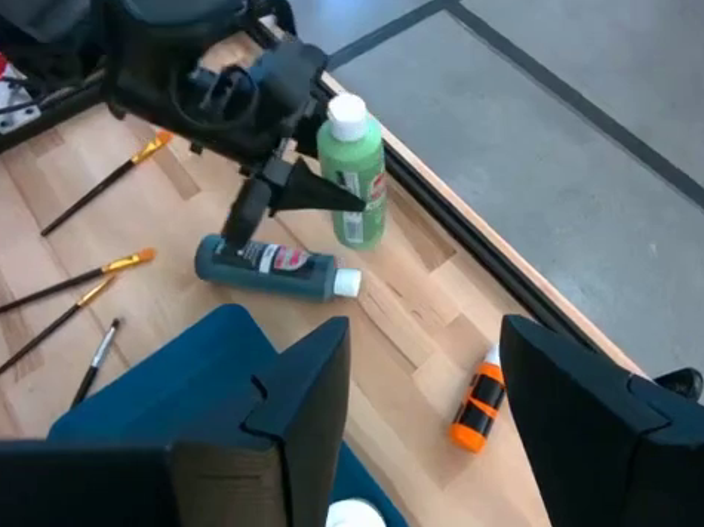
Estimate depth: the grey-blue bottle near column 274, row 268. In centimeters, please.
Approx. 48.8 cm

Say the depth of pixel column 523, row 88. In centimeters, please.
Approx. 174.9 cm

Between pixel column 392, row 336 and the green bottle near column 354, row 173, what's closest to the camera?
The green bottle near column 354, row 173

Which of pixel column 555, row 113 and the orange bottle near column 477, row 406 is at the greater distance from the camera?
Pixel column 555, row 113

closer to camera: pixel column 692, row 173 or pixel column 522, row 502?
Pixel column 522, row 502

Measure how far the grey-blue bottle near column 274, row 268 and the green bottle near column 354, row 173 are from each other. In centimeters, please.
Approx. 15.2 cm

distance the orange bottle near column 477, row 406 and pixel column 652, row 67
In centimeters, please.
Approx. 193.0 cm

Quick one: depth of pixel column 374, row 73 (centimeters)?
Approx. 180.4 cm

